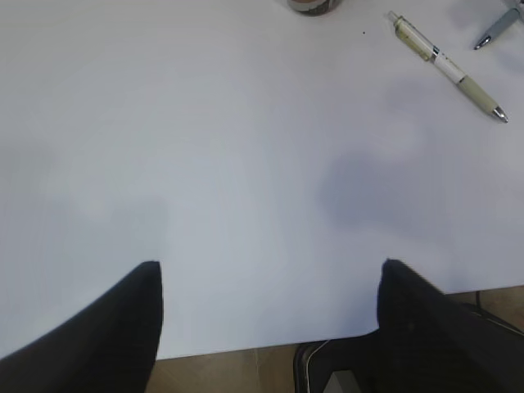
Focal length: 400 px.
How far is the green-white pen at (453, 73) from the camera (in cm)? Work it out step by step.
True size ≈ 14.9 cm
Opposite edges: (388, 16), (507, 121)
Size in pixels = sqrt((507 - 388)^2 + (121 - 16)^2) = 159 px
Distance from the camera = focal length * true size / size in pixels = 400 * 14.9 / 159 = 37.5 cm
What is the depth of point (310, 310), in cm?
34.2
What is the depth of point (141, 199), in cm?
36.8
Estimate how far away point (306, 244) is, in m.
0.35
